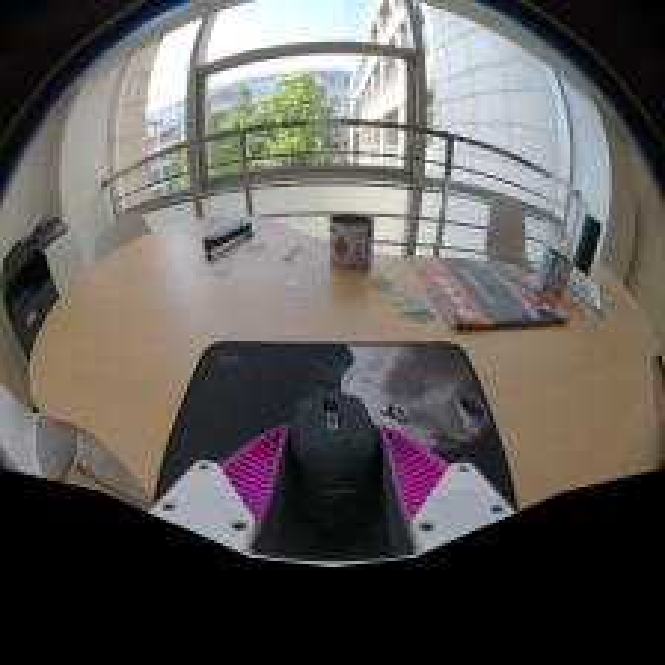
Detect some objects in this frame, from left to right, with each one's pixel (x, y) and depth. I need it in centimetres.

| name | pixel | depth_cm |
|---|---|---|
| black mouse pad | [236, 393] | 23.1 |
| tin can | [351, 238] | 37.5 |
| small paper card | [414, 310] | 33.8 |
| red and black magazine | [467, 292] | 36.6 |
| white chair | [506, 230] | 116.1 |

